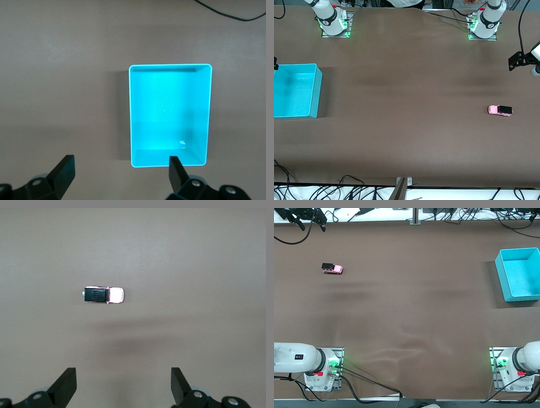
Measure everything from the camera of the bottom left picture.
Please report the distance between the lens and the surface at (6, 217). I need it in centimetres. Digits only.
51.7
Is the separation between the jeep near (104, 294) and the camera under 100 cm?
yes
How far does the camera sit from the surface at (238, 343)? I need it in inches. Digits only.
22.6
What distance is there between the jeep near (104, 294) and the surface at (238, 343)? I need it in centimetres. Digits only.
50.5
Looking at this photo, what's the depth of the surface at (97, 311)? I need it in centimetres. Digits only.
56.5
